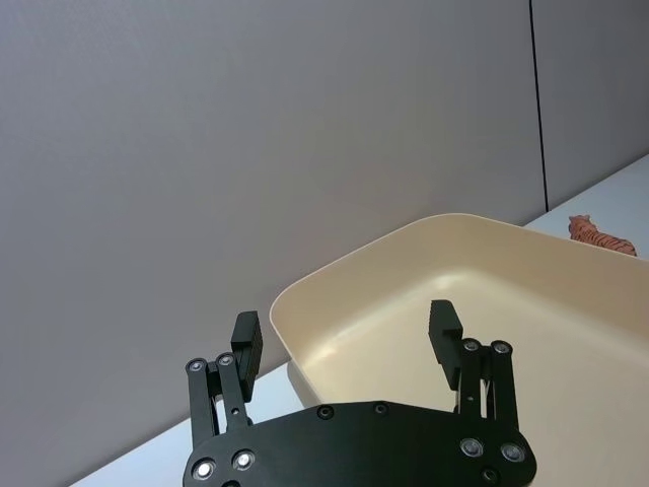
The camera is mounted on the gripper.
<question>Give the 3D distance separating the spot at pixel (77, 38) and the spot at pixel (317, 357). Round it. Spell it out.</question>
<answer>thirty-three centimetres</answer>
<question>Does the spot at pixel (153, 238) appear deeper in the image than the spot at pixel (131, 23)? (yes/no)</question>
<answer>yes</answer>
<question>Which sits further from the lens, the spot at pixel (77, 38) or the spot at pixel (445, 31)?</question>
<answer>the spot at pixel (445, 31)</answer>
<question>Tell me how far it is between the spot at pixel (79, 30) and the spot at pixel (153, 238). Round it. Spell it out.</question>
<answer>sixteen centimetres</answer>
